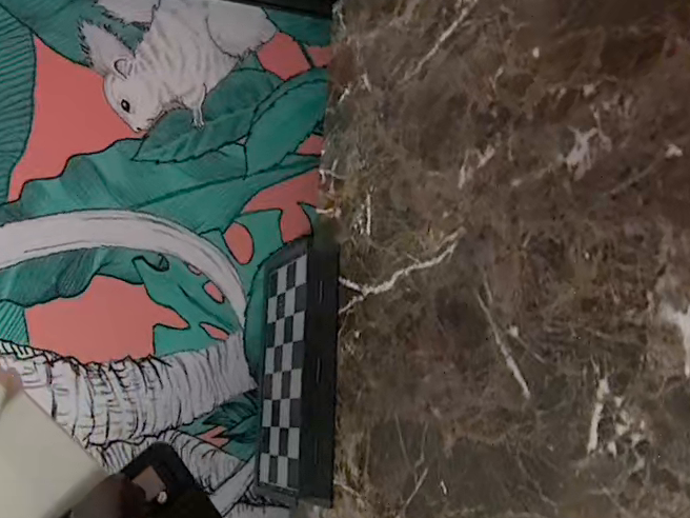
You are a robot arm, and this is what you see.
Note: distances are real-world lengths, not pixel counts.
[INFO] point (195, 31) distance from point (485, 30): 39.6 cm
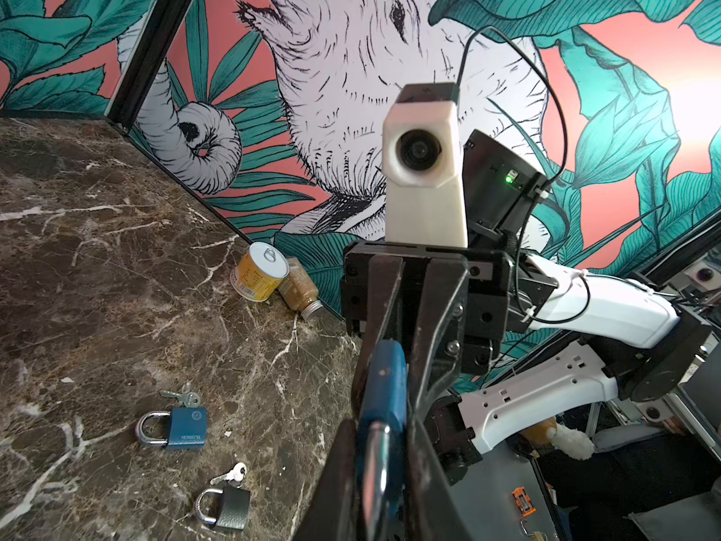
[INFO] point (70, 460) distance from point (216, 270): 29.0 cm
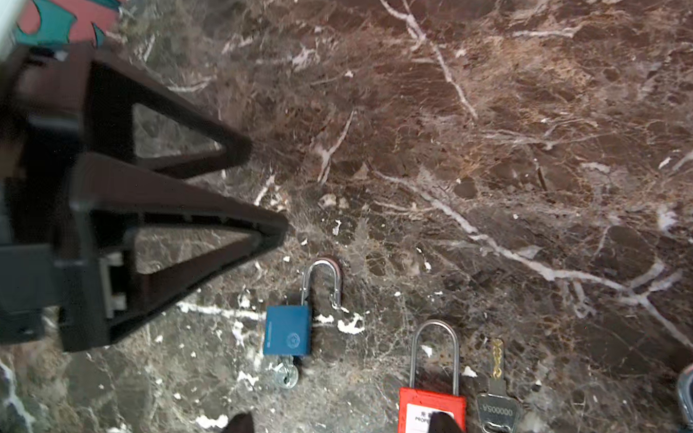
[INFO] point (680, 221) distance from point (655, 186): 2.3 cm
